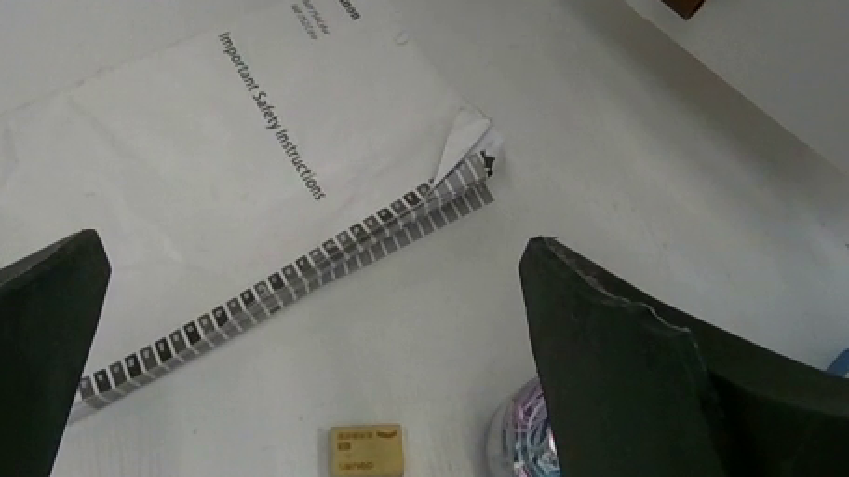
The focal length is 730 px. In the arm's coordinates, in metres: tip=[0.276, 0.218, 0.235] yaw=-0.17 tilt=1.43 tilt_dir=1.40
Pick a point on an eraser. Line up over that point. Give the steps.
Eraser: pixel (365, 451)
Where the gripper would land: (315, 450)
Offset right in the image: about 0.023 m
Offset up in the image: about -0.002 m
Image right, in the arm's axes = (cos(yaw), sin(yaw)) = (cos(-0.17), sin(-0.17)) = (0.986, -0.169)
Image up, in the arm's axes = (-sin(yaw), cos(yaw)) = (0.169, 0.986)
Move = offset right * image right + offset up * image up = 0.023 * (0.986, -0.169) + (-0.002) * (0.169, 0.986) = (0.022, -0.006) m
Goal = tip + move = (0.276, 0.218) + (0.022, -0.006) = (0.298, 0.212) m
Length of the move = sqrt(0.022^2 + (-0.006)^2) = 0.023 m
Lined up before moving (within 0.02 m)? 0.023 >= 0.02, so no
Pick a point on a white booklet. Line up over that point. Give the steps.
White booklet: pixel (261, 157)
Where the gripper would land: (315, 450)
Offset right in the image: about -0.033 m
Offset up in the image: about 0.150 m
Image right, in the arm's axes = (cos(yaw), sin(yaw)) = (cos(-0.17), sin(-0.17)) = (0.986, -0.169)
Image up, in the arm's axes = (-sin(yaw), cos(yaw)) = (0.169, 0.986)
Move = offset right * image right + offset up * image up = -0.033 * (0.986, -0.169) + 0.150 * (0.169, 0.986) = (-0.007, 0.153) m
Goal = tip + move = (0.276, 0.218) + (-0.007, 0.153) = (0.269, 0.371) m
Length of the move = sqrt((-0.007)^2 + 0.153^2) = 0.153 m
Lined up before moving (within 0.02 m)? 0.153 >= 0.02, so no
